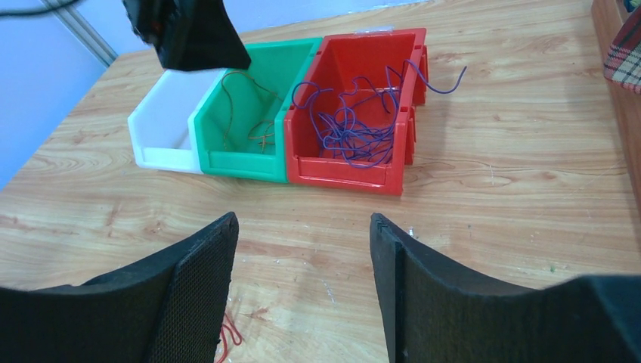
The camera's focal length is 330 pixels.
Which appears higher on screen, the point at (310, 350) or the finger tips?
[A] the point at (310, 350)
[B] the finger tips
B
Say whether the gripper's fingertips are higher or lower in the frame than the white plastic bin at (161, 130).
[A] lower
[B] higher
A
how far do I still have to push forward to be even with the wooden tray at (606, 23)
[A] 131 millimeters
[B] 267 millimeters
B
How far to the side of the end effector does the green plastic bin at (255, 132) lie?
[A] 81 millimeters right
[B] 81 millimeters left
B
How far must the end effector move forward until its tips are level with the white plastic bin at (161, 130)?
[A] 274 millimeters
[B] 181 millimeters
A
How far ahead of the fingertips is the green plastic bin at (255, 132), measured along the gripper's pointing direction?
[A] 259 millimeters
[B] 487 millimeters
A
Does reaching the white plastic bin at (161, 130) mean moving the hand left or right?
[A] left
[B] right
A
